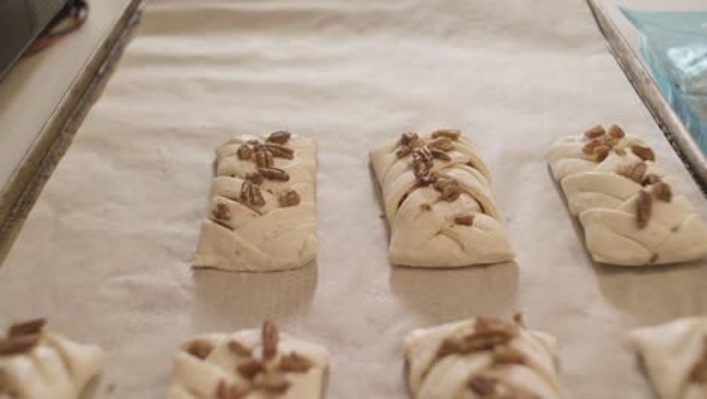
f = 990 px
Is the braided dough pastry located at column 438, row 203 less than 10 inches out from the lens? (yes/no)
No

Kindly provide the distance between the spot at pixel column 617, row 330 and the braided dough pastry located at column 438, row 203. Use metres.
Roughly 0.131 metres in a straight line.

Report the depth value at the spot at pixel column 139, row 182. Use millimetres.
Roughly 684 millimetres.

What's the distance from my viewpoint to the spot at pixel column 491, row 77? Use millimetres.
Its depth is about 774 millimetres.

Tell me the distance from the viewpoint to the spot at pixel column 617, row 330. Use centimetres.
I'd estimate 57.8 centimetres.

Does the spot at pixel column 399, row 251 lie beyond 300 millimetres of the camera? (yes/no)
Yes

